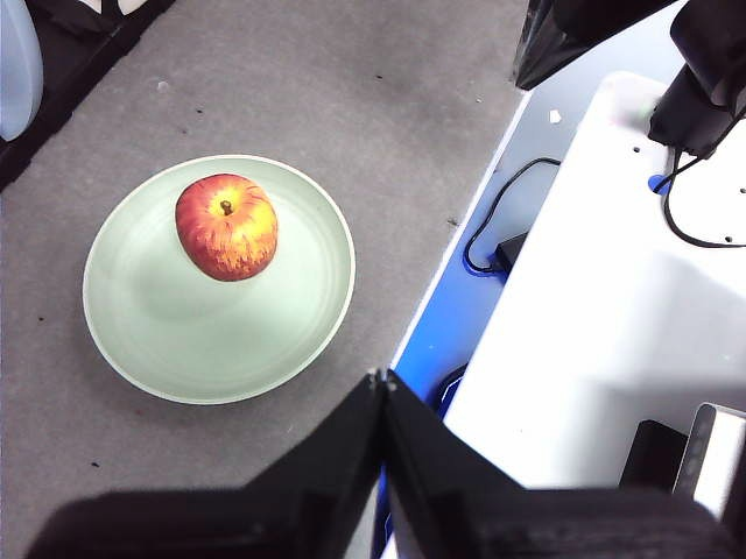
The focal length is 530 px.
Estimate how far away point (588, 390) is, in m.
0.39
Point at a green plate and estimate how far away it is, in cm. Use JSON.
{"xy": [192, 338], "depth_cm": 39.8}
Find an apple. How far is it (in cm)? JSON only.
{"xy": [226, 220], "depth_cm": 32.0}
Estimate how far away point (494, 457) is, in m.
0.37
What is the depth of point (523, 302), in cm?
40.6
